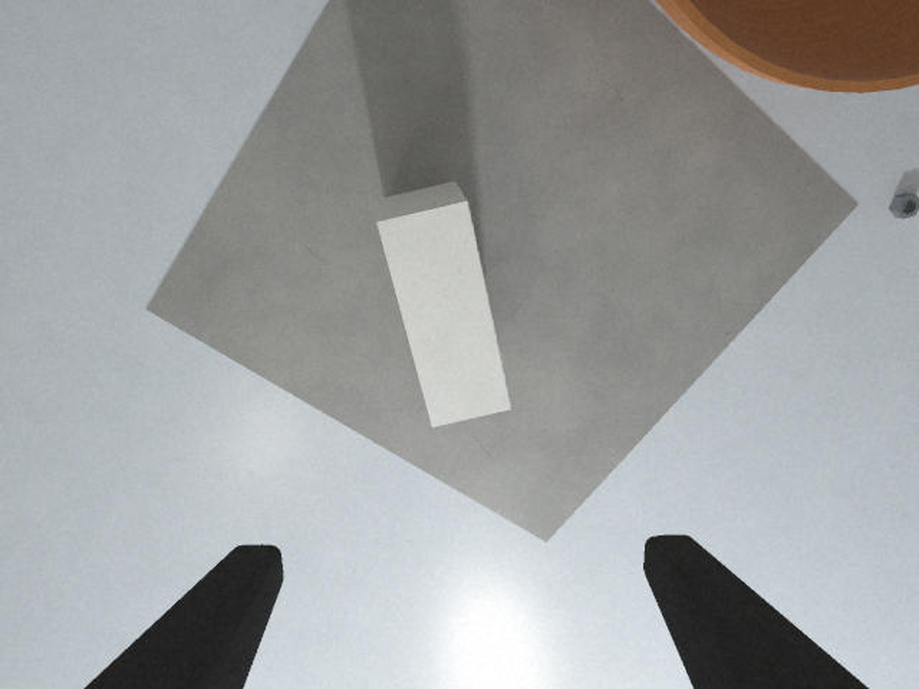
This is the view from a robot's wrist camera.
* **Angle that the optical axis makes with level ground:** 68 degrees
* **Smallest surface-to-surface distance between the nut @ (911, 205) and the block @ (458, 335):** 24.6cm
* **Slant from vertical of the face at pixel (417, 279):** 90 degrees
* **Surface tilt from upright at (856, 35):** 32 degrees
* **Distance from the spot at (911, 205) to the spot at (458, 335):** 28.5cm
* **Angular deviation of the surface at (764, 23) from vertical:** 38 degrees
